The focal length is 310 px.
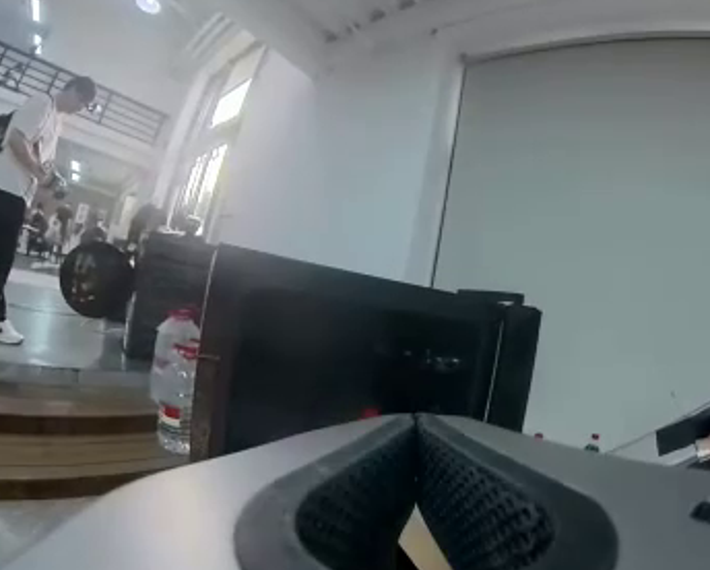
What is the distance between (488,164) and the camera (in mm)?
1599

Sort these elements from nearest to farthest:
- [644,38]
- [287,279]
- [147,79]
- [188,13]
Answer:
[287,279], [644,38], [188,13], [147,79]

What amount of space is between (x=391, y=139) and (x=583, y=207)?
1180 mm

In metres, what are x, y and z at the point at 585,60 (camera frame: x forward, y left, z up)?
(1.248, -1.296, 1.328)

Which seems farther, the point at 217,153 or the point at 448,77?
the point at 217,153

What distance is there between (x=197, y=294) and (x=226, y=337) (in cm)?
225.1

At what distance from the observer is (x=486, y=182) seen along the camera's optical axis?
159.7 centimetres

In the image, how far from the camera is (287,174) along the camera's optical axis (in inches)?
97.63

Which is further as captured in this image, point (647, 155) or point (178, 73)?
point (178, 73)

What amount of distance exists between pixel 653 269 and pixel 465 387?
1277mm

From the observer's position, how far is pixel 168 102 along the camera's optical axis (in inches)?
230.18

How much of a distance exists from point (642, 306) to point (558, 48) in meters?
1.638

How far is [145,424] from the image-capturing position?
4.755 feet

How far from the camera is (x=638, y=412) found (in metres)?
0.963

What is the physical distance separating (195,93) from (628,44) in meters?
7.422

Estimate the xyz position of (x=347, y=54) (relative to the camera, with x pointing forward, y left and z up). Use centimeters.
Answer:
(222.1, 12.7, 188.8)

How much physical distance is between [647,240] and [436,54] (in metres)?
1.692

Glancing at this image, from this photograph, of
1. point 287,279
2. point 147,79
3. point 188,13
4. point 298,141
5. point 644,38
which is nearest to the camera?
point 287,279

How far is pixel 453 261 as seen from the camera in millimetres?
1670

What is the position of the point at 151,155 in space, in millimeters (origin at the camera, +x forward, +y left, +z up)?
(5806, 4288, 2557)

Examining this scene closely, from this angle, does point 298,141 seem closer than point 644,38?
No

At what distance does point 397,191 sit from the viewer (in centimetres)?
169.7

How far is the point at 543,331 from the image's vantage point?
130.0 centimetres
